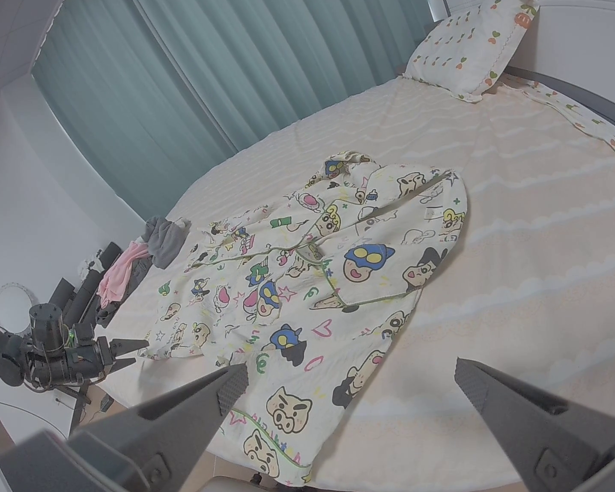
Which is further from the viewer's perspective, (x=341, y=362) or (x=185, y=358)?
(x=185, y=358)

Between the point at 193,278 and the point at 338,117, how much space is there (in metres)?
0.78

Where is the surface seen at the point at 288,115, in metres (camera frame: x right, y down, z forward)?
(-0.159, -0.941, 1.494)

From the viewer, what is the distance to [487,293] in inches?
6.20

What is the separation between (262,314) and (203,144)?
6.226ft

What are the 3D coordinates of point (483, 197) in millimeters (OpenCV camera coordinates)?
(216, -64, 220)

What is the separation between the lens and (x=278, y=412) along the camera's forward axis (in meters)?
0.18

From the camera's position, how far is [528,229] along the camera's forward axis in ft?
0.54

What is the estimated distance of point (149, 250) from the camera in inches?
27.98

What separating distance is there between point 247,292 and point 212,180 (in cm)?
111.8

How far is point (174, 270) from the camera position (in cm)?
61.6

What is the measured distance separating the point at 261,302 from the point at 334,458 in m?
0.20

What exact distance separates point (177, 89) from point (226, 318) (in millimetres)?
1909

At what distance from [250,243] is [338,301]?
23.8 cm

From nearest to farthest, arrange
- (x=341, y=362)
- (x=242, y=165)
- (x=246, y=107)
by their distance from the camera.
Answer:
(x=341, y=362), (x=242, y=165), (x=246, y=107)

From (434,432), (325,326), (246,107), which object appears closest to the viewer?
(434,432)

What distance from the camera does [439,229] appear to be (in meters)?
0.23

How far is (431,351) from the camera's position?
0.16 metres

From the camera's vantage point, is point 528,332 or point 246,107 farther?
point 246,107

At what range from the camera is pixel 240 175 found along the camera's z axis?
36.53 inches

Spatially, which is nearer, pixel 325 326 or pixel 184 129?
pixel 325 326

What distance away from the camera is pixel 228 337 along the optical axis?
0.28 metres

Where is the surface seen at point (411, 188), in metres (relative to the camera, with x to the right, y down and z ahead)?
(0.138, -0.079, 0.273)
